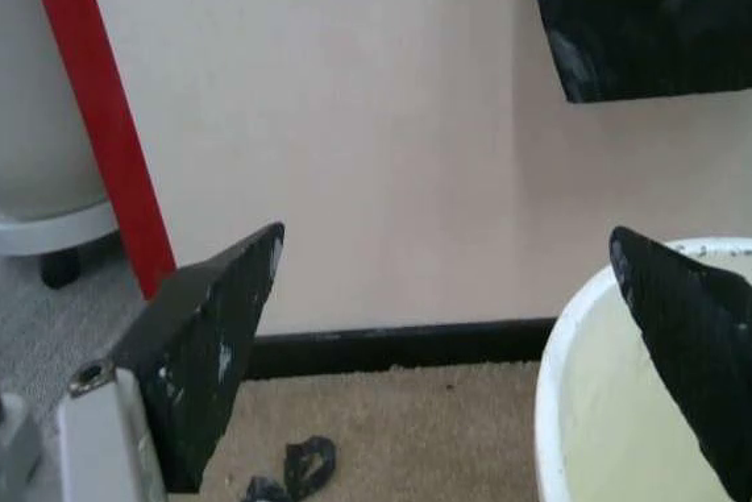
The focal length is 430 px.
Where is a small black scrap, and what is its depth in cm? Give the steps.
Location: (311, 460)
Endpoints: (285, 469), (333, 469)
Size in pixels = 333 - 285 = 48 px
Real size ≈ 5.7 cm
Depth = focal length · real size / size in pixels = 430 · 5.7 / 48 = 51.1 cm
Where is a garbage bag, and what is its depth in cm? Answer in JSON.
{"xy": [659, 7], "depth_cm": 32.6}
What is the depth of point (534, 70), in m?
0.428
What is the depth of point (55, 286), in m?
0.839
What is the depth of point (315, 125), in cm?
45.5
